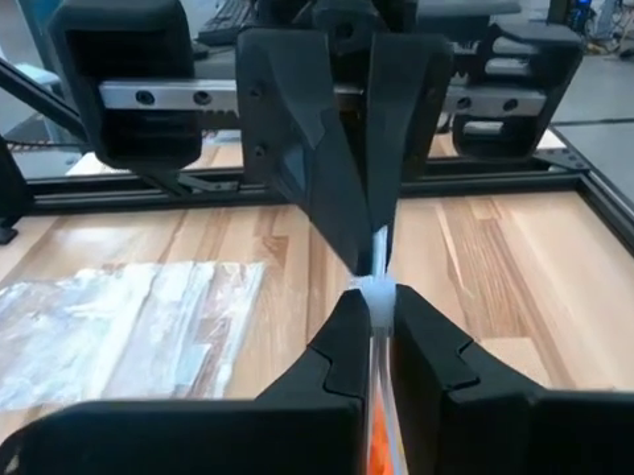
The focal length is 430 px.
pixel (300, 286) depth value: 17.0 inches
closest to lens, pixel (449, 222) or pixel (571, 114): pixel (449, 222)
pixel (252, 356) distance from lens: 14.4 inches
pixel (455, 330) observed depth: 3.0 inches
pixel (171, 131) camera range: 7.1 inches
